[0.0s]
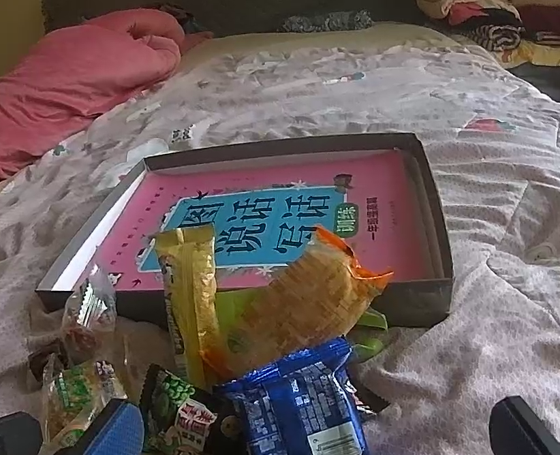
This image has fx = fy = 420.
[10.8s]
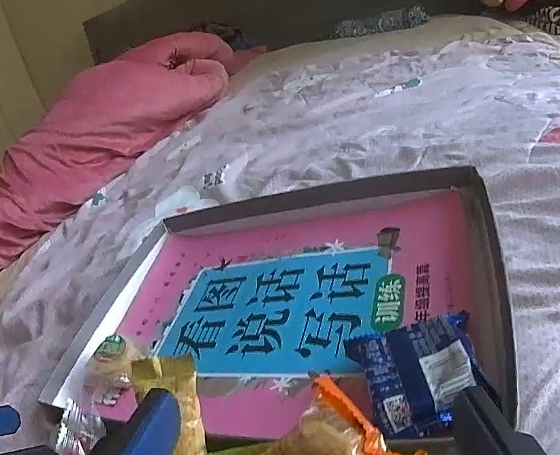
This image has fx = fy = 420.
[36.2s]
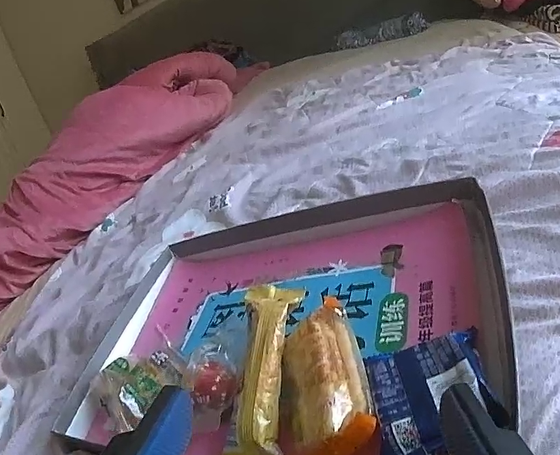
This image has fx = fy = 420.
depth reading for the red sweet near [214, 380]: 8.9 inches
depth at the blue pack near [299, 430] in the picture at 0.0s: 6.6 inches
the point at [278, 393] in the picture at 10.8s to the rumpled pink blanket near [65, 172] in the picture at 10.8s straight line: 28.2 inches
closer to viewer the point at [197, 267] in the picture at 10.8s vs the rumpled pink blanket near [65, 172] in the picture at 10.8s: the point at [197, 267] in the picture at 10.8s
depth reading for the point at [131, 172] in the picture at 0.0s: 17.5 inches
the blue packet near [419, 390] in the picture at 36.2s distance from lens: 6.8 inches
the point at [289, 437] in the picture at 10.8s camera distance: 5.4 inches
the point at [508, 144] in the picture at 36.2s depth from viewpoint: 15.7 inches
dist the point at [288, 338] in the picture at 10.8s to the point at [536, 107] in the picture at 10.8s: 17.8 inches
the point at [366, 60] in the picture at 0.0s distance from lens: 36.0 inches
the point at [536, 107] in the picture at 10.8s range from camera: 18.1 inches
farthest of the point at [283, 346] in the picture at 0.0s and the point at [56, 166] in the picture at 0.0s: the point at [56, 166] in the picture at 0.0s
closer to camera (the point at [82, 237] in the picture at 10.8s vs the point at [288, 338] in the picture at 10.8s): the point at [288, 338] in the picture at 10.8s
